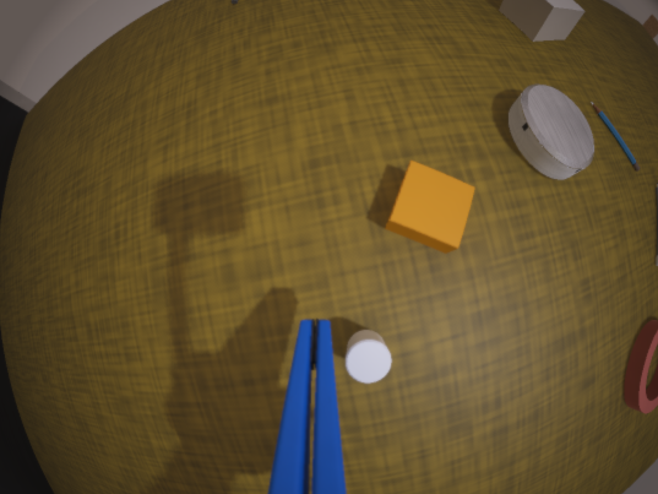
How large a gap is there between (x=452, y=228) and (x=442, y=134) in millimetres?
89

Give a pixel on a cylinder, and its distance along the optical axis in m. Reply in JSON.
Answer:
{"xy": [366, 357], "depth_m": 0.141}

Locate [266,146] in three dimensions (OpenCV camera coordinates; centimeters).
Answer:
(-5.0, -8.1, 20.7)

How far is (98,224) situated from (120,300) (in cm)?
9.0

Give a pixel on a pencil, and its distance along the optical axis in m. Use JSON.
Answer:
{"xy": [616, 137], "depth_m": 0.172}

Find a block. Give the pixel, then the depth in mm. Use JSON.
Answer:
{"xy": [431, 207], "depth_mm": 161}

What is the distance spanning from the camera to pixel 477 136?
192mm

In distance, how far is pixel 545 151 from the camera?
15.5 centimetres

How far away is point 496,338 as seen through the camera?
0.551 feet

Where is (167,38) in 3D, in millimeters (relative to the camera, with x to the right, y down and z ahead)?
(-225, -290, 255)

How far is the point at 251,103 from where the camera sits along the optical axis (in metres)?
0.216

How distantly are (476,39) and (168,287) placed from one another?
392 millimetres

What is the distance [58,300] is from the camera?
0.213 metres

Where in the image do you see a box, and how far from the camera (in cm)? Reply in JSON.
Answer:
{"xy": [529, 21], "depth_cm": 18.5}

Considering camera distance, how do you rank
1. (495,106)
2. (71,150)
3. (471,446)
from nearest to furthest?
(471,446) → (495,106) → (71,150)

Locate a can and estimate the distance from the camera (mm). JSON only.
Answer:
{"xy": [550, 131], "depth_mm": 151}

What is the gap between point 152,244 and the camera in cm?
20.6

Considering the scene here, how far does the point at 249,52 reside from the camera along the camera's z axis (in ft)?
0.751

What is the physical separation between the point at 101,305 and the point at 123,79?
30.1 cm

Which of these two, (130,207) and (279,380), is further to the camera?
(130,207)

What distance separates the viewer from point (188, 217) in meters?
0.205

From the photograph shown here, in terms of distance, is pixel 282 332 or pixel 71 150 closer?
pixel 282 332
